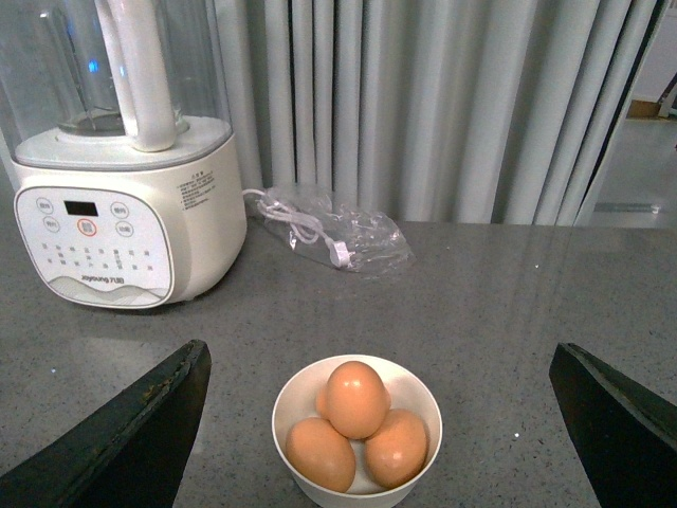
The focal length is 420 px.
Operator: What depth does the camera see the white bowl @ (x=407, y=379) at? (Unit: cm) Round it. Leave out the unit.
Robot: 33
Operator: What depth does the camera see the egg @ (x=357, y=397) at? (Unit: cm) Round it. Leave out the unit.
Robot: 27
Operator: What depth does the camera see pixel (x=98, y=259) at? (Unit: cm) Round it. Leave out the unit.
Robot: 40
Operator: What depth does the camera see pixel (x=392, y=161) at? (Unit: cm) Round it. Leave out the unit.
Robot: 66
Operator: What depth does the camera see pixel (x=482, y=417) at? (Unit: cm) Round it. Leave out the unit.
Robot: 35
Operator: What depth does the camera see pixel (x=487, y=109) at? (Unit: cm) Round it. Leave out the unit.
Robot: 60
